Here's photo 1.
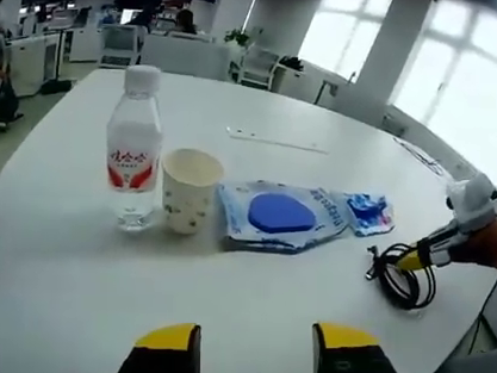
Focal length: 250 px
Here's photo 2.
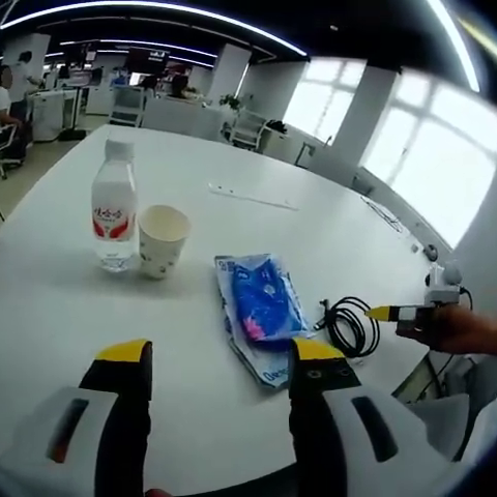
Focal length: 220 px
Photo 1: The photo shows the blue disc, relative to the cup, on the right.
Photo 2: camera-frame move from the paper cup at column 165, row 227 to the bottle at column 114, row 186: 0.038 meters left, 0.036 meters up and 0.075 meters back
